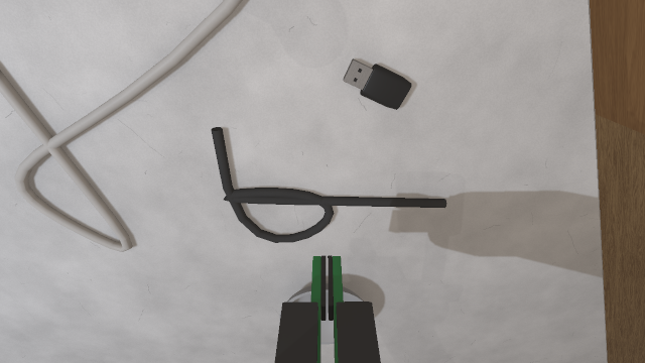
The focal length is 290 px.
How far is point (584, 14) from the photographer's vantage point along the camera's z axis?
0.487ft

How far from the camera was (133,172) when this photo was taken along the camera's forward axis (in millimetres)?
194

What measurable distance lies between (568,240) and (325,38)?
243mm

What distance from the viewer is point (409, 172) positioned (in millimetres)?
197

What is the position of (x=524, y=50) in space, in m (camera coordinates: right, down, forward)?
(0.109, -0.070, 0.157)

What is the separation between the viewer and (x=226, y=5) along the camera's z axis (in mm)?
139

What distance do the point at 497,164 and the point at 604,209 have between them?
149.9 centimetres

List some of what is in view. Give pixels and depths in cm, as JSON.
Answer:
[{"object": "plug", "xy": [378, 84], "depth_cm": 15.9}]

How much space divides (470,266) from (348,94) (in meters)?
0.182

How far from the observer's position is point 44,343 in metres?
0.300

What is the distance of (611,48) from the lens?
570mm

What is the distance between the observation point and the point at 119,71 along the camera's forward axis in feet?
0.526

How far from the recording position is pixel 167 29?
150 mm

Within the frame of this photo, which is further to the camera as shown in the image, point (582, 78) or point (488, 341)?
point (488, 341)

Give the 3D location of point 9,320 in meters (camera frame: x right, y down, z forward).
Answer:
(-0.299, 0.133, 0.279)

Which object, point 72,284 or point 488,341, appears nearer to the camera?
point 72,284

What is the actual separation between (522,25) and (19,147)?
30.2 centimetres
